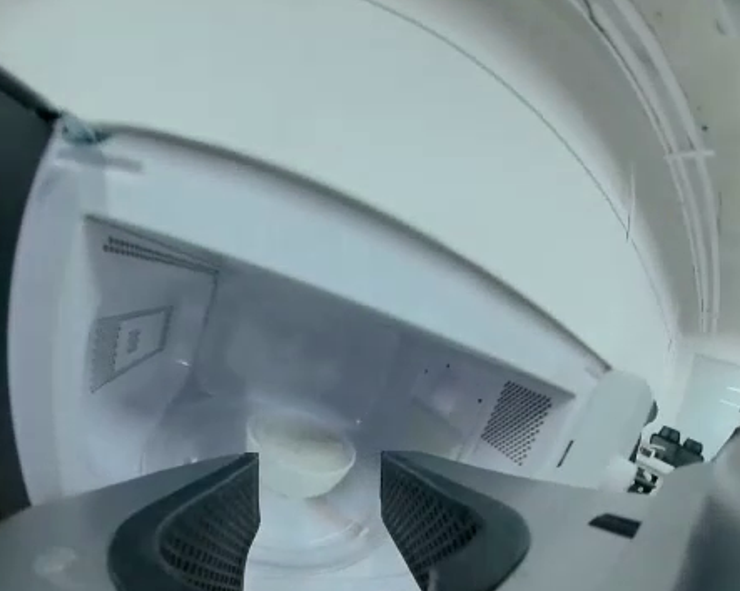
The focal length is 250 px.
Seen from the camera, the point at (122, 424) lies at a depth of 12.0 cm.
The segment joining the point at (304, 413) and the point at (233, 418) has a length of 11.1 cm.
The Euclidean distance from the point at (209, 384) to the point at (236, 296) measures 12.3 cm.
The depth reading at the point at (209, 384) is 26.7 cm.
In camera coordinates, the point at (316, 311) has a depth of 33.1 cm.
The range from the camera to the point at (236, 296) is 28.8 cm.
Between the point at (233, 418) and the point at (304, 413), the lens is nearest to the point at (233, 418).
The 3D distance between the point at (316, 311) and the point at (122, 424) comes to 25.3 cm.
